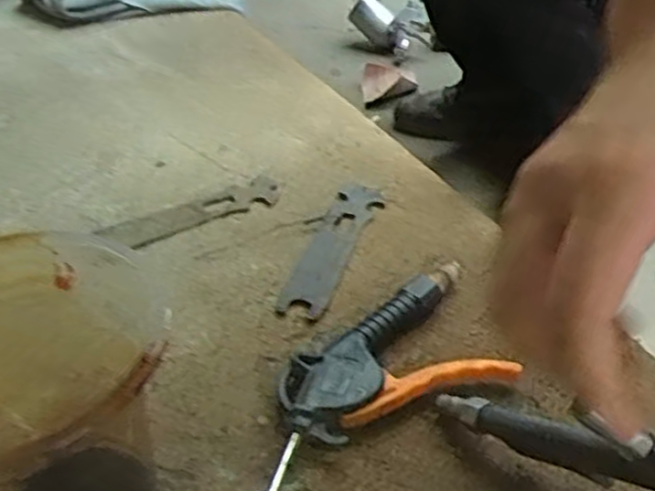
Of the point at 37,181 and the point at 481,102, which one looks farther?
the point at 481,102

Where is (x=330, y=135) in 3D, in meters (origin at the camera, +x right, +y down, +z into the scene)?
(0.003, -0.093, 0.615)

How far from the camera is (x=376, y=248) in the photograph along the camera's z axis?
49.5 cm

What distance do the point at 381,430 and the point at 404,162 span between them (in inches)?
10.33

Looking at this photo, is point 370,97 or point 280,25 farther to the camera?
point 280,25

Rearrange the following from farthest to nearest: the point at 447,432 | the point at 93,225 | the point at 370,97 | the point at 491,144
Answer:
the point at 370,97
the point at 491,144
the point at 93,225
the point at 447,432

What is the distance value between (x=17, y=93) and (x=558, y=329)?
0.614 metres

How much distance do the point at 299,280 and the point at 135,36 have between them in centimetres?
46.2

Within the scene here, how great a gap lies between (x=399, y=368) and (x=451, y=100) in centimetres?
94.2

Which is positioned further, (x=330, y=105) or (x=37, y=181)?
(x=330, y=105)

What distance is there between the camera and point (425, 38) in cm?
155.3

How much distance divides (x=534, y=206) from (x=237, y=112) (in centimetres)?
45.5

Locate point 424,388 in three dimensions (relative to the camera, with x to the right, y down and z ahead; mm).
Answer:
(52, 76, 384)

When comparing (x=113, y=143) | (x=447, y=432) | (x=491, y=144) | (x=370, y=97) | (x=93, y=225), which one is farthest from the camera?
(x=370, y=97)

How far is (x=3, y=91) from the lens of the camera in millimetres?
690

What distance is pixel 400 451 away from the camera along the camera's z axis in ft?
1.211

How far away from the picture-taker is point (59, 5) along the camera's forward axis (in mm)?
813

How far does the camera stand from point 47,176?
1.881ft

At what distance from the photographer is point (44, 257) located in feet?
0.959

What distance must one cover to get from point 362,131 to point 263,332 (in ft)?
0.798

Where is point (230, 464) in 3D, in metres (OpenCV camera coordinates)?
(-0.049, 0.111, 0.364)

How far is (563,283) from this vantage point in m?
0.223

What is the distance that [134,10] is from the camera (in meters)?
0.839
